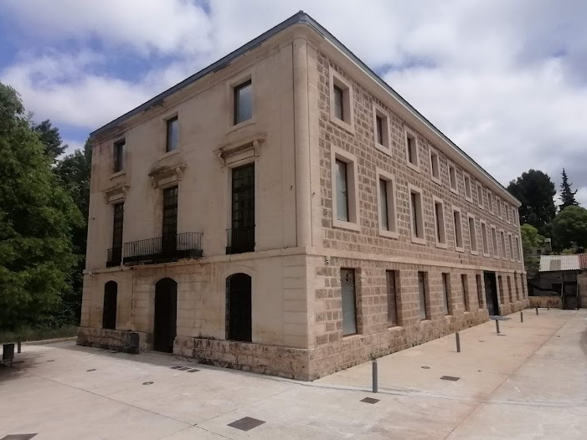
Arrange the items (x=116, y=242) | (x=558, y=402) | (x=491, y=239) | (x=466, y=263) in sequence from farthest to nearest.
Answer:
(x=491, y=239) → (x=466, y=263) → (x=116, y=242) → (x=558, y=402)

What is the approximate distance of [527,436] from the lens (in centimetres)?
588

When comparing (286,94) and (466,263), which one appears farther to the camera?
(466,263)

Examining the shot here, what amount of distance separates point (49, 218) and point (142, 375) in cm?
624

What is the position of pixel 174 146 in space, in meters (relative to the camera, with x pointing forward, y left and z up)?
(15.91, 4.82, 2.99)

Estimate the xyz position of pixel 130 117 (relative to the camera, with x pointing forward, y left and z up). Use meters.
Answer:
(17.56, 7.29, 4.60)

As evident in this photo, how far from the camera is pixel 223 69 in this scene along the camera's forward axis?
1374 centimetres

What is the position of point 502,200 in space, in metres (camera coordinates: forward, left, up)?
(32.36, -17.91, 1.70)

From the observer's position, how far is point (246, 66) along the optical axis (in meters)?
13.2

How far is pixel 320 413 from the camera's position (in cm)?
728

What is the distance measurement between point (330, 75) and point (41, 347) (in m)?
16.6

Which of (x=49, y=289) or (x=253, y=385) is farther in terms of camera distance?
(x=253, y=385)

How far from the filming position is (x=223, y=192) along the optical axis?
1299 centimetres

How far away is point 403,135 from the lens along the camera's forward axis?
17.2 metres

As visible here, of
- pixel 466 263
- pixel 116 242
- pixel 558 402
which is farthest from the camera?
pixel 466 263

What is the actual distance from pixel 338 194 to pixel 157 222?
7.51 metres

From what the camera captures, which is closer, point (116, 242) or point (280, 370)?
point (280, 370)

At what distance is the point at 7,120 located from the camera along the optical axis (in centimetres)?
383

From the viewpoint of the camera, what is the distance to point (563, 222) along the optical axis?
5914 centimetres

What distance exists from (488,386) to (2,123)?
1016 cm

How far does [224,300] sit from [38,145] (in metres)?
7.58

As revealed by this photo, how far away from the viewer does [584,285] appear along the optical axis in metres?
33.7

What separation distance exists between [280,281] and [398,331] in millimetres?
5620
